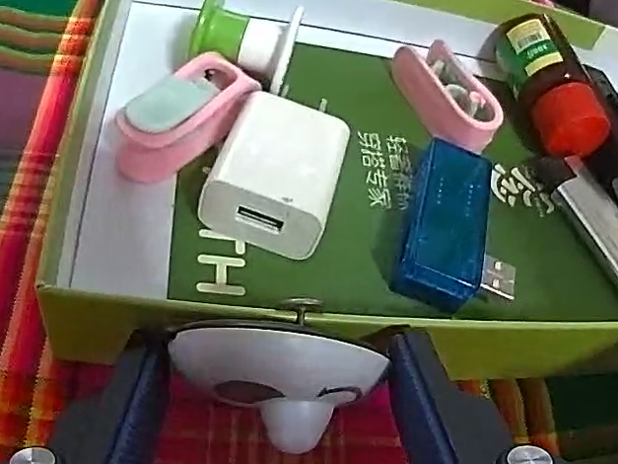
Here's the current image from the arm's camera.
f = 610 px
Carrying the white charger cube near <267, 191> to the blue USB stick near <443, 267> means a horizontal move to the right in the frame.
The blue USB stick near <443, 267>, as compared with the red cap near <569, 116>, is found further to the left in the image.
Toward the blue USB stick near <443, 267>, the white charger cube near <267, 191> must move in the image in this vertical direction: down.
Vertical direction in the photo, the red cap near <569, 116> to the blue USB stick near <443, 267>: down.
